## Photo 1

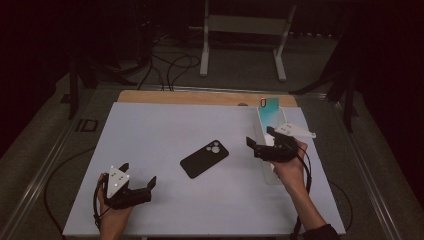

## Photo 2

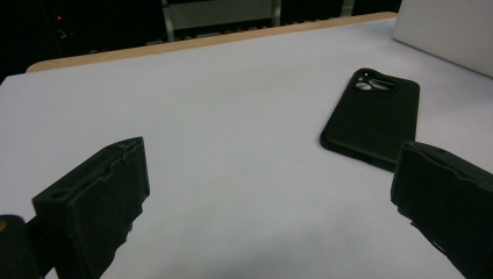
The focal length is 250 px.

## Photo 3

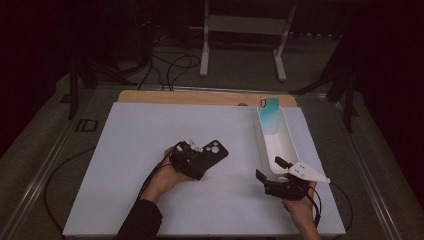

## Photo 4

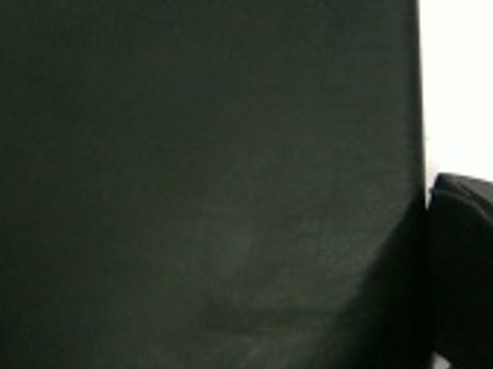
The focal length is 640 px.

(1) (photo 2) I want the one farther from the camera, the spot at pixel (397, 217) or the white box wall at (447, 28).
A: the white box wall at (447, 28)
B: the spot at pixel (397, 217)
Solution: A
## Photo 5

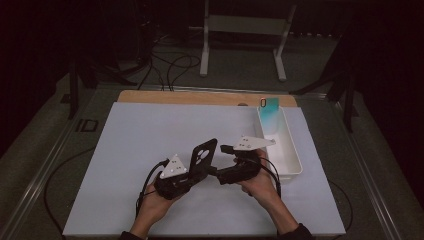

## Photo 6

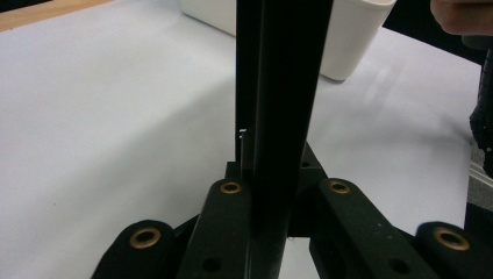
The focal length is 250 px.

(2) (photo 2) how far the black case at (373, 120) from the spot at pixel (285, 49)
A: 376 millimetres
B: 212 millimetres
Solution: B
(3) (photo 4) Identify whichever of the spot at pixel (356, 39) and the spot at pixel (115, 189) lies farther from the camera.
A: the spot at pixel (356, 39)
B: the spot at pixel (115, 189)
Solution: A
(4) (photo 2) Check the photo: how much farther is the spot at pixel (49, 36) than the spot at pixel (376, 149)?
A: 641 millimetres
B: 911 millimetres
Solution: B
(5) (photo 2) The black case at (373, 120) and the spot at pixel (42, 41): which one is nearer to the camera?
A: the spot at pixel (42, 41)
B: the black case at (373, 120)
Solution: B
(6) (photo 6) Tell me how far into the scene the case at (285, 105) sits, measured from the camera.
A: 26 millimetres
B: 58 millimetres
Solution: B
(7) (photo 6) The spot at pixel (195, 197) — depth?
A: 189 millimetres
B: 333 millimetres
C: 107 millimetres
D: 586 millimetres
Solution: A
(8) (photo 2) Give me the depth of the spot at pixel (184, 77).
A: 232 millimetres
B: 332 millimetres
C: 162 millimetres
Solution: B
